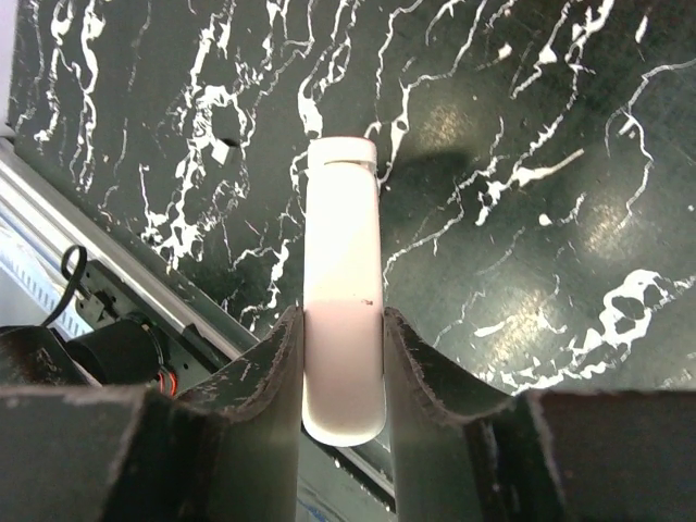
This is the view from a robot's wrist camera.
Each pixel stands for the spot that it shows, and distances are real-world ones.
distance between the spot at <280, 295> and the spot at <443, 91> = 18.1cm
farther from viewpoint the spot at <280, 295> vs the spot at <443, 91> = the spot at <280, 295>
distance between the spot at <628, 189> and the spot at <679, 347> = 8.5cm
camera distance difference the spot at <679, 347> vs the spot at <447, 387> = 13.6cm
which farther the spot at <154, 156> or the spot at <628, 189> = the spot at <154, 156>
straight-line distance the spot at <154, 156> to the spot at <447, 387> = 34.4cm
